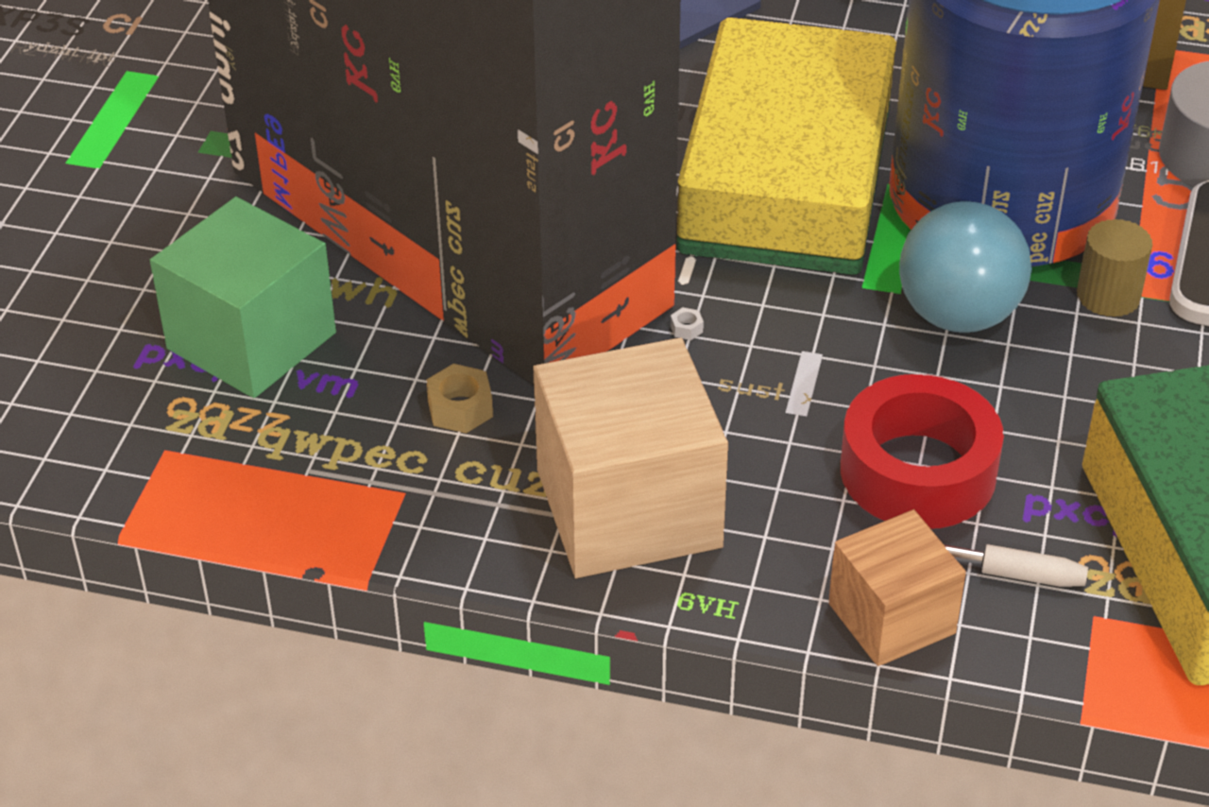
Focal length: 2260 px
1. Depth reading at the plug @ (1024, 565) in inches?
26.4 inches.
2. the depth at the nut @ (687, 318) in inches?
29.8 inches.
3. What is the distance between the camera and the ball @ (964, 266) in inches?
28.5 inches.
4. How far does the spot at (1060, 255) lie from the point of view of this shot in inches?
30.2 inches.
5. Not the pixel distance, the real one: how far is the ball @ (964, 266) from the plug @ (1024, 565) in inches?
4.2 inches.
